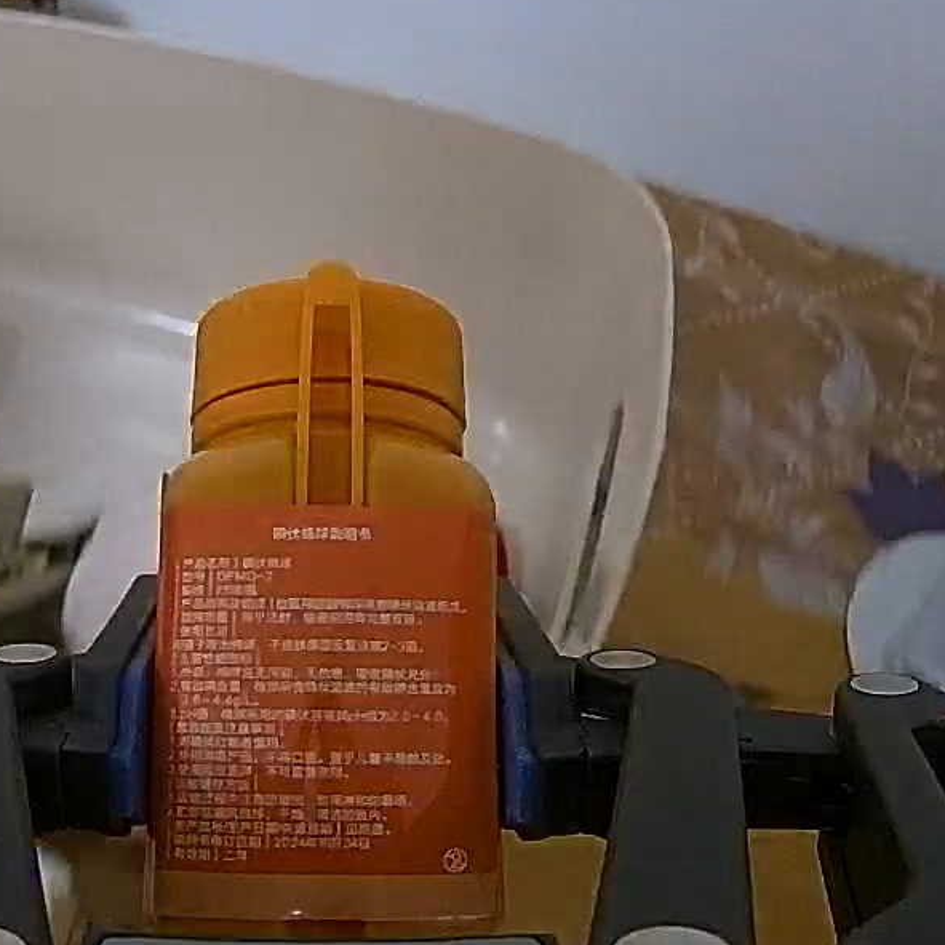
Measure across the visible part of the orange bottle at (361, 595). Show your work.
Physical size ≈ 3.1 cm
Endpoints: (161, 590), (490, 599)
Apparent size = √((490 − 161)² + (599 − 590)²) = 329 px
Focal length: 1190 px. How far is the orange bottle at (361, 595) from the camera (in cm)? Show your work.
Distance = focal length × physical size ÷ apparent size = 1190 × 3.1 ÷ 329 = 11.2 cm
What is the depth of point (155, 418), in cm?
38.8
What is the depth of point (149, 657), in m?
0.11
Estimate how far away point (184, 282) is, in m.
0.40
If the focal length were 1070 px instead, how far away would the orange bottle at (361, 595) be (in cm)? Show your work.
Distance = focal length × physical size ÷ apparent size = 1070 × 3.1 ÷ 329 = 10.1 cm
